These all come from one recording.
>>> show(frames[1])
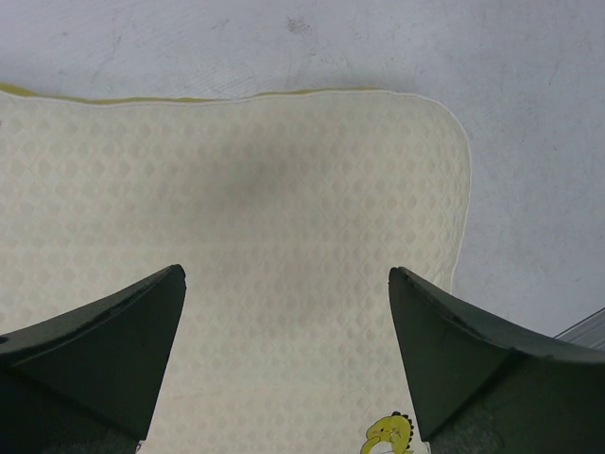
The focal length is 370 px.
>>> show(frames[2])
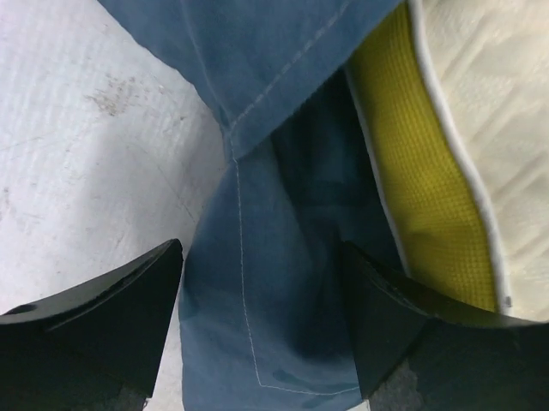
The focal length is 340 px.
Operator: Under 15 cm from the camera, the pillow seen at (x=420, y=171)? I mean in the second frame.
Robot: Yes.
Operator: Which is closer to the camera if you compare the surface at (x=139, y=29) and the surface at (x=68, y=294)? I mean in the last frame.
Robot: Of the surface at (x=139, y=29) and the surface at (x=68, y=294), the camera is closer to the surface at (x=68, y=294).
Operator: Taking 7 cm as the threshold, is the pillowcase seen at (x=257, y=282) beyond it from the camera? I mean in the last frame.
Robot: Yes.
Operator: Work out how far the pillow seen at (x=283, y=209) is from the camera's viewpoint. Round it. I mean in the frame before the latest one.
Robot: The distance from the camera to the pillow seen at (x=283, y=209) is 28 cm.
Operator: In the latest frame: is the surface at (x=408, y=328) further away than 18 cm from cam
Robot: No.
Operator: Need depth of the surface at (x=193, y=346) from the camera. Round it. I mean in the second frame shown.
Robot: From the lens, the surface at (x=193, y=346) is about 15 cm away.
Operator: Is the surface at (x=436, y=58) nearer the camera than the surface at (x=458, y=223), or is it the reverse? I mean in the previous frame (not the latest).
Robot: Between the surface at (x=436, y=58) and the surface at (x=458, y=223), the lens is nearest to the surface at (x=458, y=223).
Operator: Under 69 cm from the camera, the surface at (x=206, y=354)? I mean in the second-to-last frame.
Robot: Yes.
